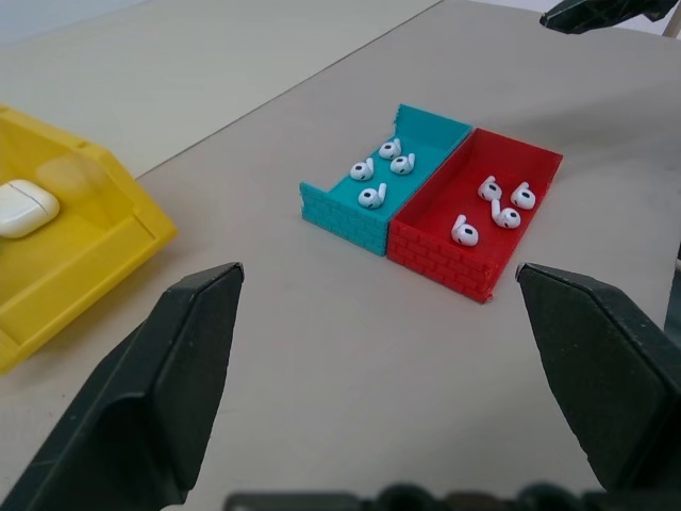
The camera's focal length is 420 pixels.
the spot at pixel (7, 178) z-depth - 30.6 centimeters
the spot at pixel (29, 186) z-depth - 29.1 centimeters
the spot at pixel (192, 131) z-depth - 40.1 centimeters
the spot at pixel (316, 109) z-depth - 43.5 centimeters
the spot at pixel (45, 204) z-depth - 28.9 centimeters
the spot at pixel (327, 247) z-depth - 29.3 centimeters
